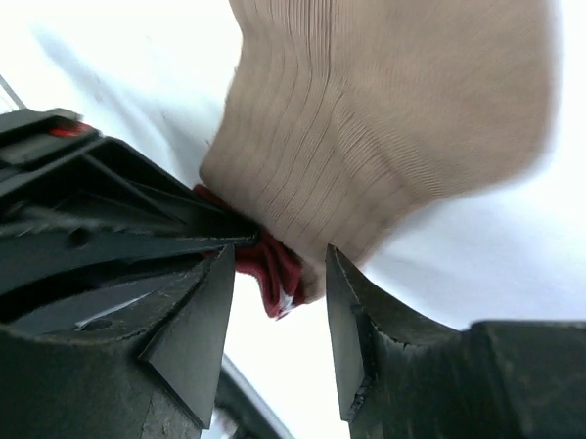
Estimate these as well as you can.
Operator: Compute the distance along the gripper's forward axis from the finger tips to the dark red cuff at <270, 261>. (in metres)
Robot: Roughly 0.010 metres.
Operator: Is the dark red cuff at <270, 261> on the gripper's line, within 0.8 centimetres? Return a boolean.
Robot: false
